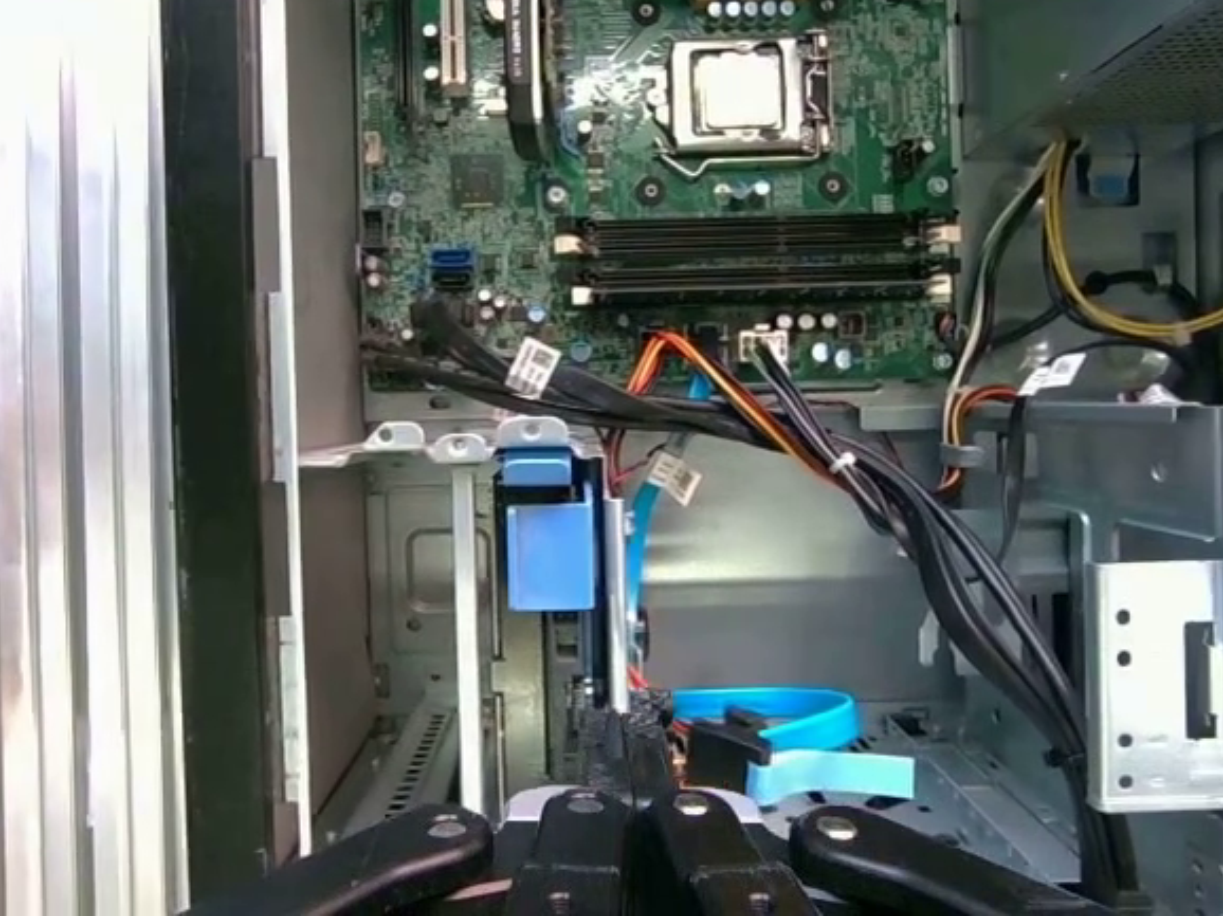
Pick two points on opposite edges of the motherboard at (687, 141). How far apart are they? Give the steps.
Actual size ≈ 24.1 cm
Edge pixels: (362, 141), (948, 141)
Size in pixels = 948 − 362 = 586 px
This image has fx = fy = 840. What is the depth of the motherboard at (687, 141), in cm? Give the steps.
Depth = focal length × actual size ÷ size in pixels = 840 × 24.1 ÷ 586 = 34.5 cm
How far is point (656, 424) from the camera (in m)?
0.29
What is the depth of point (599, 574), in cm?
21.6
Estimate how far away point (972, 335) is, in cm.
33.6
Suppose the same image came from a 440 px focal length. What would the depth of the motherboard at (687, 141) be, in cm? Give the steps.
Depth = focal length × actual size ÷ size in pixels = 440 × 24.1 ÷ 586 = 18.1 cm
